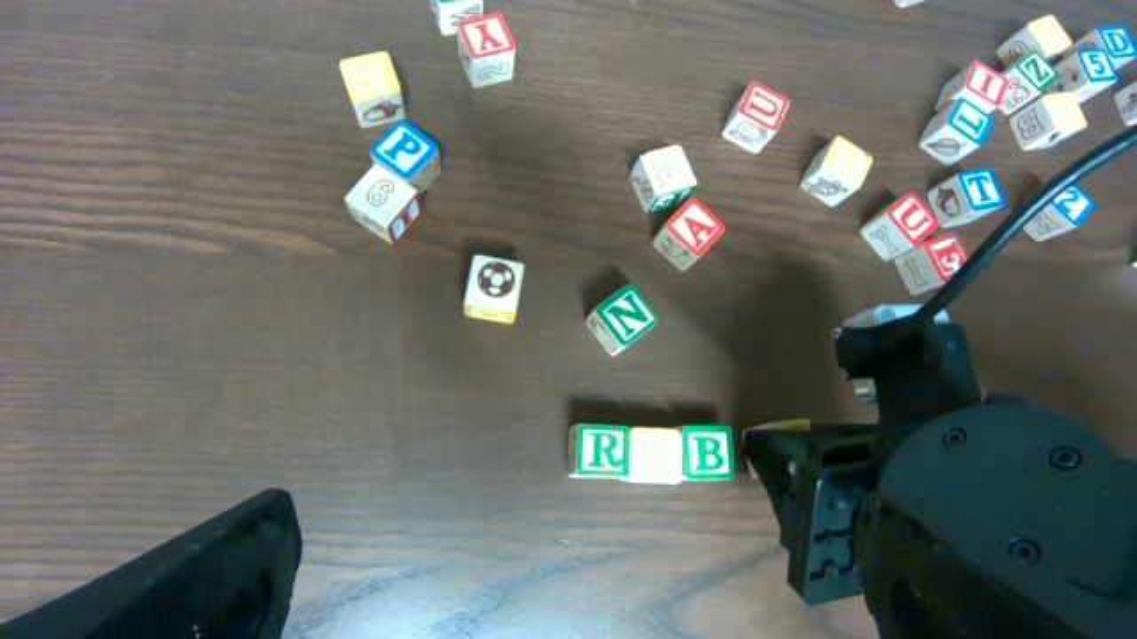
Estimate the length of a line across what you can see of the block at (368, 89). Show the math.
True size: about 3.1 cm
Edge pixels: (349, 96), (398, 81)
Size in the image = sqrt((398 - 349)^2 + (96 - 81)^2) = 51 px
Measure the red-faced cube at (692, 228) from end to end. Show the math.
True size: about 4.0 cm
Edge pixels: (666, 258), (709, 211)
Size in the image = sqrt((709 - 666)^2 + (258 - 211)^2) = 64 px
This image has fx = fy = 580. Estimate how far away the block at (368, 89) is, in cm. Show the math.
Depth = focal length * true size / size in the image = 580 * 3.1 / 51 = 35.3 cm
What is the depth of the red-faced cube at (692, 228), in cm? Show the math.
Depth = focal length * true size / size in the image = 580 * 4.0 / 64 = 36.2 cm
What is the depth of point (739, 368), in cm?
37.3
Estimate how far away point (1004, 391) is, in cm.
40.1
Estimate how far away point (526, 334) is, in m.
0.355
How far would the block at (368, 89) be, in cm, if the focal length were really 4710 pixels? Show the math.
Depth = focal length * true size / size in the image = 4710 * 3.1 / 51 = 286.3 cm
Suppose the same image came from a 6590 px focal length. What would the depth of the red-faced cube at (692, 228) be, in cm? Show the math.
Depth = focal length * true size / size in the image = 6590 * 4.0 / 64 = 411.9 cm
